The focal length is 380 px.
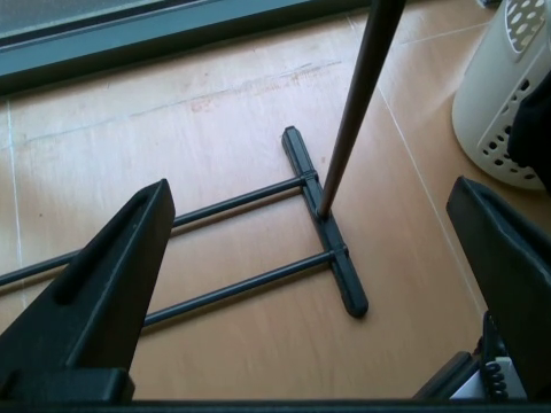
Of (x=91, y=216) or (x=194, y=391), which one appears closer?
(x=194, y=391)

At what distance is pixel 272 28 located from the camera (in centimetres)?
87.9

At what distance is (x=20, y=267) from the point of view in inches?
28.39

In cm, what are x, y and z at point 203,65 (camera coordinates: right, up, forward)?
(-16.3, 32.0, 85.5)

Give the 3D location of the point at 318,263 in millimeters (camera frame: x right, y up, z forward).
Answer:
(79, -104, 689)

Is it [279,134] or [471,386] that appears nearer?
[471,386]

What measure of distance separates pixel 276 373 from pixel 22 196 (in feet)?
2.00

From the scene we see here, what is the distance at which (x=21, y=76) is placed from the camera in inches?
31.89

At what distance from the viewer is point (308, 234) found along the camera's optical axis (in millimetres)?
728

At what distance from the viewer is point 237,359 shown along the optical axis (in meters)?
0.66

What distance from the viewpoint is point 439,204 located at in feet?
2.43

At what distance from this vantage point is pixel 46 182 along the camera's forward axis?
0.77m

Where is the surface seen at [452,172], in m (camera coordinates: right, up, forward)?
(0.365, 0.071, 0.763)

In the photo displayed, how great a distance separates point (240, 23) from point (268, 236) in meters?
0.49

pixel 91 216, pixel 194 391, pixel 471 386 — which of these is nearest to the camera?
pixel 471 386

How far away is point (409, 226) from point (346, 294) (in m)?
0.19

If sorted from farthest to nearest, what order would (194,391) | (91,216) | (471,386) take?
(91,216) → (194,391) → (471,386)

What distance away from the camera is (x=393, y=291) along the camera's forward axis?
0.69m

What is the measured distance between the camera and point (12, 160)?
2.593 feet

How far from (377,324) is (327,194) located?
27.1 centimetres

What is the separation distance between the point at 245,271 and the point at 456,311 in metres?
0.40

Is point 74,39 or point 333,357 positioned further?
point 74,39

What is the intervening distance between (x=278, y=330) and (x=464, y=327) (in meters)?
0.34
